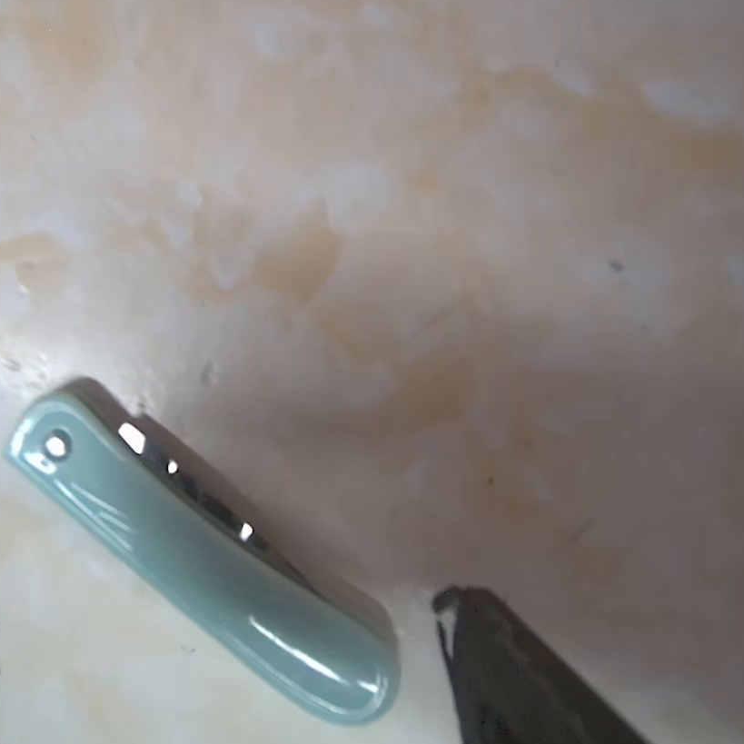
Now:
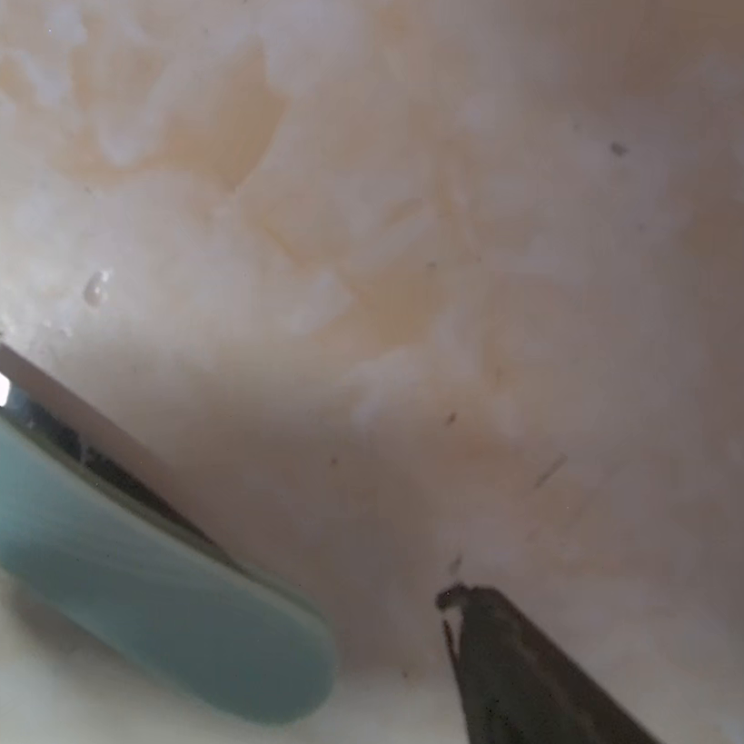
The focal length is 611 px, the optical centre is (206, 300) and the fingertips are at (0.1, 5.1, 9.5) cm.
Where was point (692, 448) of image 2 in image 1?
[715, 517]
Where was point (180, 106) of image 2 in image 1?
[266, 246]
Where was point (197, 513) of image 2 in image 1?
[286, 547]
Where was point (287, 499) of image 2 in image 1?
[356, 539]
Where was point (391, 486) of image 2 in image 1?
[441, 534]
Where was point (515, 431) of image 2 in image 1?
[546, 494]
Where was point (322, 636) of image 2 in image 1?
[385, 654]
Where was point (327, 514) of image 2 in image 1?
[389, 554]
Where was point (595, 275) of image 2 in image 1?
[606, 367]
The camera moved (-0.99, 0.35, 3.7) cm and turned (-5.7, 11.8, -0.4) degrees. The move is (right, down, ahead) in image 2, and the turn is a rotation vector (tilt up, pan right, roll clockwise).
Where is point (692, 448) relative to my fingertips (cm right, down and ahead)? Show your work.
Match in image 1: (715, 517)
Lens distortion: small
Corrected for the turn = (715, 517) rotated by (5.7, -11.8, 0.4) degrees = (520, 430)
Parallax in x = 520 - 692 = -172 px
Pixels from centre = 520 - 206 = 314 px
Depth = (focal length * move right - pixels from centre * move ahead) / parallax = (611 * (-0.99) - 314 * 3.7) / (-172) = (-604.89 - 1161.8) / (-172) = -1766.69 / (-172) = 10.3 cm
Right of the camera ~ 8.2 cm
Down from the camera ~ 2.3 cm
From the fingertips = (right, down, depth) - fingertips = (8.2, 2.3, 10.3) - (0.1, 5.1, 9.5) = (8.1, -2.8, 0.8) cm
Is that point where the fingertips would close? no
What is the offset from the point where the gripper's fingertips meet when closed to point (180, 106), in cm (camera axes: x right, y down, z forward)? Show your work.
Match in image 1: (266, 246)
Lens distortion: small, but non-square pixels can throw off triangulation
Depth ~ 9.4 cm
Right of the camera ~ -0.4 cm
Down from the camera ~ -2.8 cm
From the fingertips = (right, down, depth) - fingertips = (-0.4, -2.8, 9.4) - (0.1, 5.1, 9.5) = (-0.5, -7.9, -0.1) cm
Is that point where the fingertips would close? no
